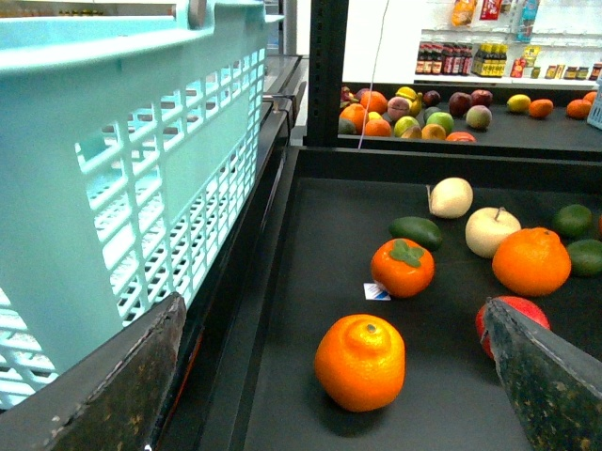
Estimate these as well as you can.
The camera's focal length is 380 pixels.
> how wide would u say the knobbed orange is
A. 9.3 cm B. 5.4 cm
A.
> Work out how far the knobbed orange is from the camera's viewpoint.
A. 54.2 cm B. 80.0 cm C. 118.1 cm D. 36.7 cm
D.
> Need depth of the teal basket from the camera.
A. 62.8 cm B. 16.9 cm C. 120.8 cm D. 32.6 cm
B.
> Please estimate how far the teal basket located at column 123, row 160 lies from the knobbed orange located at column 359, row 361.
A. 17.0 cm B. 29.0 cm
B.
